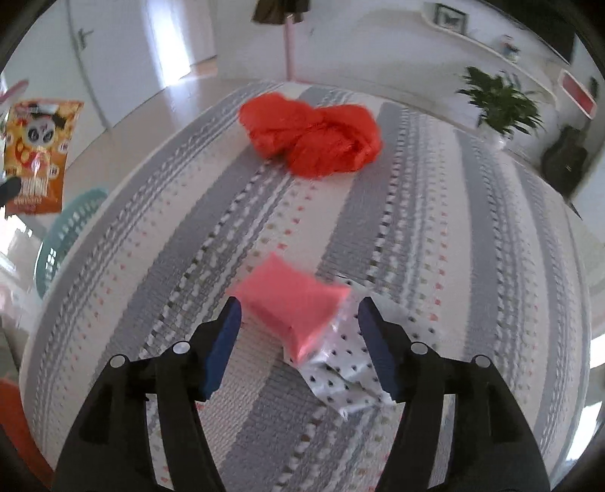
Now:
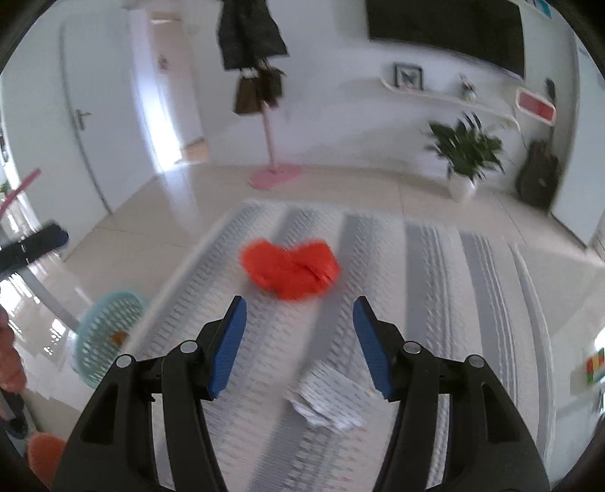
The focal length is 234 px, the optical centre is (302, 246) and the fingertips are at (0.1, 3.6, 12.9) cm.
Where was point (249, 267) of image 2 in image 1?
[251, 127]
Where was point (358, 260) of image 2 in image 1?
[403, 146]
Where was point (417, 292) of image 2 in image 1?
[479, 199]
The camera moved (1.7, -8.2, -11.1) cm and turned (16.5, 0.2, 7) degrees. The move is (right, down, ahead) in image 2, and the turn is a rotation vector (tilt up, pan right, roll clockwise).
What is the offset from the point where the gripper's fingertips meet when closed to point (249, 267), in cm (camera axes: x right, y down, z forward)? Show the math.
Match in image 1: (251, 127)
Lens distortion: too large to triangulate
Depth ≈ 33.0 cm
Right of the camera = (x − centre x) × depth ÷ focal length = (249 − 302) × 33.0 ÷ 234 = -7.5 cm
Down from the camera = (y − centre y) × depth ÷ focal length = (267 − 246) × 33.0 ÷ 234 = 3.0 cm
Offset = (right, down, depth) − fingertips = (-7.5, 3.0, 33.0) − (0.1, 3.6, 12.9) = (-7.6, -0.6, 20.1) cm
Between the fingers? no
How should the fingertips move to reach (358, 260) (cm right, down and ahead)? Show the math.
Match in image 1: (403, 146)
Lens distortion: too large to triangulate
Depth ≈ 37.9 cm
Right of the camera ≈ 9.3 cm
Down from the camera ≈ 2.4 cm
Offset = (right, down, depth) − fingertips = (9.3, 2.4, 37.9) − (0.1, 3.6, 12.9) = (9.2, -1.2, 25.0) cm
Between the fingers? no
